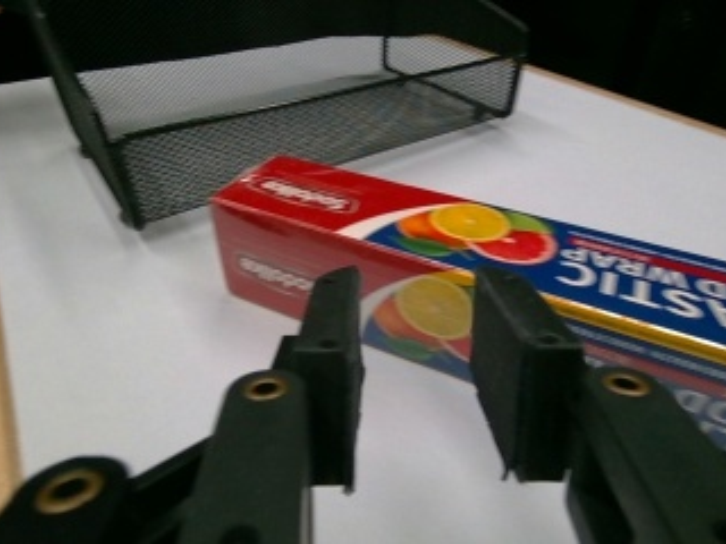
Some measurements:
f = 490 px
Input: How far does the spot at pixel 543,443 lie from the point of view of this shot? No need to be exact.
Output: Maybe 8 cm.
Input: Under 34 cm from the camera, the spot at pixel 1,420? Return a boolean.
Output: true
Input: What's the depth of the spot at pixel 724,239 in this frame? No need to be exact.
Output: Roughly 29 cm.
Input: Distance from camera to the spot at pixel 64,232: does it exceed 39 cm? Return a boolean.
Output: false
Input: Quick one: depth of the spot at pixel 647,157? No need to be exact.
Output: About 37 cm from the camera.
